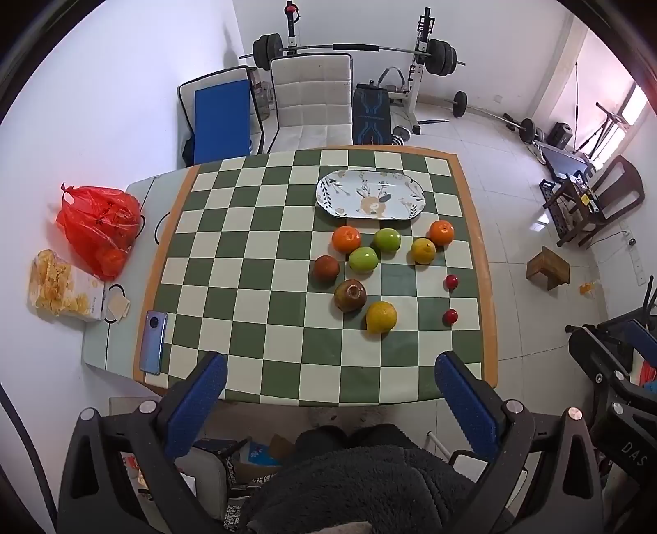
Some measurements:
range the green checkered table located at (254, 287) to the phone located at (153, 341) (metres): 0.304
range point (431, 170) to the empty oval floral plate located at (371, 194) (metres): 0.230
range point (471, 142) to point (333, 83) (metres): 1.508
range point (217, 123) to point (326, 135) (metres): 0.567
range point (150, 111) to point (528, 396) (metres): 2.500
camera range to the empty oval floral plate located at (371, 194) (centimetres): 62.4
